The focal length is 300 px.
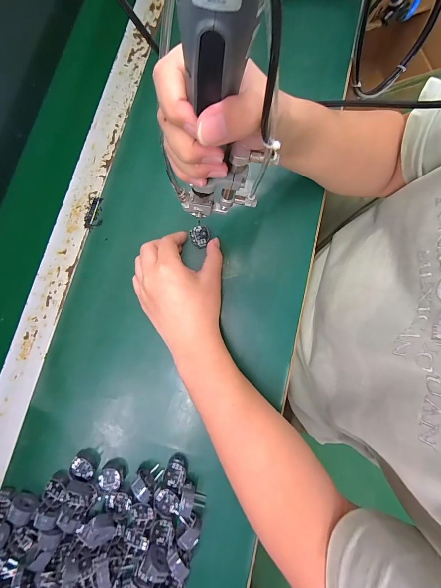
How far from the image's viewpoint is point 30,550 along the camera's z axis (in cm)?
36.0

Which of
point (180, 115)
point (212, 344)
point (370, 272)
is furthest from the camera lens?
point (370, 272)

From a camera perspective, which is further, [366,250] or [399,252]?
[366,250]

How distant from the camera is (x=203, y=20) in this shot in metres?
0.101

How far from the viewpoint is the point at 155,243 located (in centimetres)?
34.8

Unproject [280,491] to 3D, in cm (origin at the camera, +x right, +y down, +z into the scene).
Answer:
(5.2, 17.0, 30.4)

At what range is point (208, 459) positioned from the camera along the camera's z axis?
38.3 centimetres

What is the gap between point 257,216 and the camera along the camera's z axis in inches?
15.19

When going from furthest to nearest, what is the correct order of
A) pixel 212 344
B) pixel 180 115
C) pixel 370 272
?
pixel 370 272
pixel 212 344
pixel 180 115

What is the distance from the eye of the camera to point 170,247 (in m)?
0.332

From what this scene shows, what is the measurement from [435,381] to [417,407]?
27 millimetres

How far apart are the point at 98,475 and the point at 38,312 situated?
205 millimetres

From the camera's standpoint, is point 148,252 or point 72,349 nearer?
point 148,252

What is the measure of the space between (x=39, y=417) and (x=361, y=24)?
64.9cm

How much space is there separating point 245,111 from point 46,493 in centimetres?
44.1

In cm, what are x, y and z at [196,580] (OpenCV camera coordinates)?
(-2.8, 29.8, 37.4)

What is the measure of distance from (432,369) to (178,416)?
0.265 metres

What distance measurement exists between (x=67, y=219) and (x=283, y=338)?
32.5cm

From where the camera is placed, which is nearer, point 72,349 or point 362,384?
point 362,384

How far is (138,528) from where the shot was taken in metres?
0.370

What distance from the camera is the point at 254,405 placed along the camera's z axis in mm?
323

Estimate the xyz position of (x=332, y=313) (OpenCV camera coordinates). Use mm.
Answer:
(136, 18, 384)

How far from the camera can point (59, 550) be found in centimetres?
35.9
